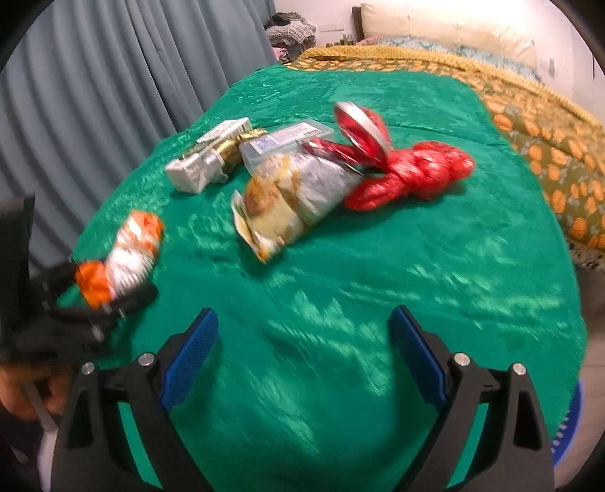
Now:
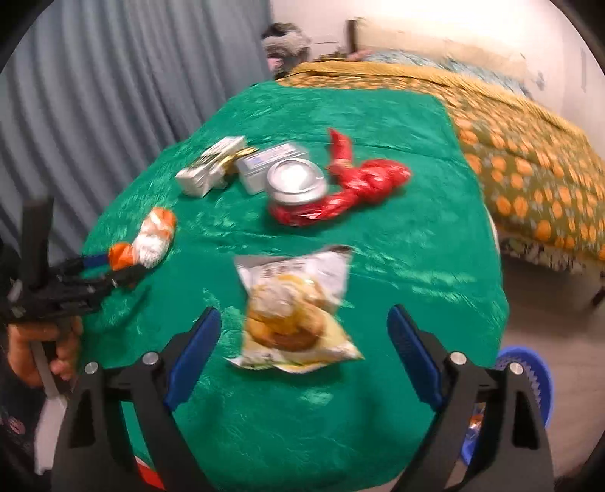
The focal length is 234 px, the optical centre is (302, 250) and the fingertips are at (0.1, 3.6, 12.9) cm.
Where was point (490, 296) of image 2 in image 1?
[574, 328]
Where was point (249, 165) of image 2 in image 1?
[257, 150]
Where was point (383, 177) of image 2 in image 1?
[440, 164]
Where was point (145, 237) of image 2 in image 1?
[120, 252]
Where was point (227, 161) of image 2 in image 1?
[228, 146]
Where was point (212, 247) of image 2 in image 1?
[209, 265]
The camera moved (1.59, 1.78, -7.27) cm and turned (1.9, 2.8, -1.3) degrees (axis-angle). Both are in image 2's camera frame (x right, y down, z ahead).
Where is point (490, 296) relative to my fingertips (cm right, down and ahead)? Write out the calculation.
Match in image 1: (574, 328)
Lens distortion: too large to triangulate
Depth by eye: about 13.9 cm
Right of the camera: about 15.1 cm
Down from the camera: about 3.7 cm
From the fingertips = (right, down, depth) - fingertips = (15.1, 3.7, 13.9) - (0.1, 3.6, 12.9) = (15.0, 0.1, 1.0) cm
Between the fingers? no
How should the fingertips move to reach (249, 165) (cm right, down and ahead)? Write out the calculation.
Match in image 1: (257, 150)
Lens distortion: small
Corrected for the turn = (257, 150) rotated by (-1.9, -2.8, 1.3) degrees = (248, 157)
Parallax in y = 157 - 165 = -8 px, too small to triangulate
Depth by eye: about 28.2 cm
Right of the camera: about -6.8 cm
Down from the camera: about -10.9 cm
From the fingertips = (right, down, depth) - fingertips = (-6.8, -10.9, 28.2) - (0.1, 3.6, 12.9) = (-6.9, -14.5, 15.3) cm
Between the fingers? no
